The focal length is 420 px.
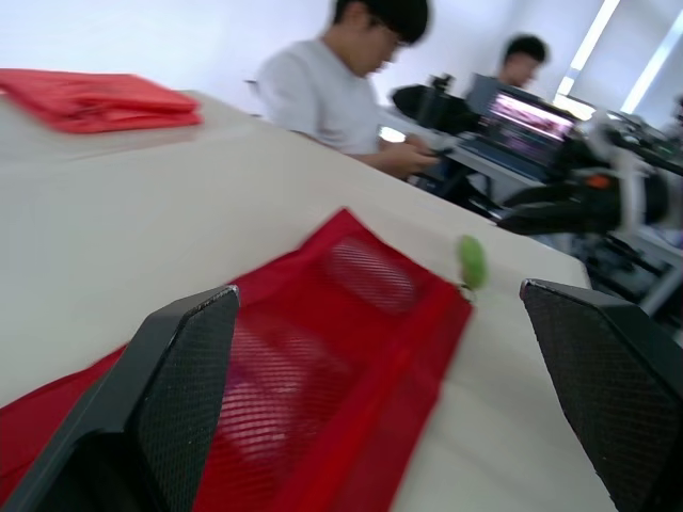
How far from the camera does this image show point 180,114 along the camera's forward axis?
25.57 inches

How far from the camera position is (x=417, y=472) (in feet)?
0.821

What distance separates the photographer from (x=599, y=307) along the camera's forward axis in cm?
7.5

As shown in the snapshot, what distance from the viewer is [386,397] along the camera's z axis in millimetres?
281

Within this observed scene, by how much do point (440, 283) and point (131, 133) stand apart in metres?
0.450

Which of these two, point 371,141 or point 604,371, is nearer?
point 604,371

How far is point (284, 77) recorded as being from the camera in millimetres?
901

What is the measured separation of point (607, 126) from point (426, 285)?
222mm

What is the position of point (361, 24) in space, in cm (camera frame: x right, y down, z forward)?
(4.1, -54.2, 96.3)

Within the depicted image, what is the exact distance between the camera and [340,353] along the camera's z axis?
11.91 inches

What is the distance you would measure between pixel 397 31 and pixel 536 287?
101.9 cm

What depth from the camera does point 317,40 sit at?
100.9 centimetres

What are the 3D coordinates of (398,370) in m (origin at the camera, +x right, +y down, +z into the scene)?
(0.040, 0.082, 0.306)

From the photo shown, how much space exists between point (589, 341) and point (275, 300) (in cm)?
27.4

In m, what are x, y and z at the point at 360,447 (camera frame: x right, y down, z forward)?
(0.010, 0.109, 0.241)

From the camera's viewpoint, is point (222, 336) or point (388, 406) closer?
point (222, 336)

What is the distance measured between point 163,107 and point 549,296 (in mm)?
649

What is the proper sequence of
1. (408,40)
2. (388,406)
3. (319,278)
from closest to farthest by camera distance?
(388,406), (319,278), (408,40)

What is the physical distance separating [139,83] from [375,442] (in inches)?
26.24

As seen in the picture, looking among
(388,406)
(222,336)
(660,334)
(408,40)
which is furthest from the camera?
(408,40)

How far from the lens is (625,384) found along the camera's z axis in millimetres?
66

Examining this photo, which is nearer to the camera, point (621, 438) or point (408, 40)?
point (621, 438)

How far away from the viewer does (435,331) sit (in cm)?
36.1
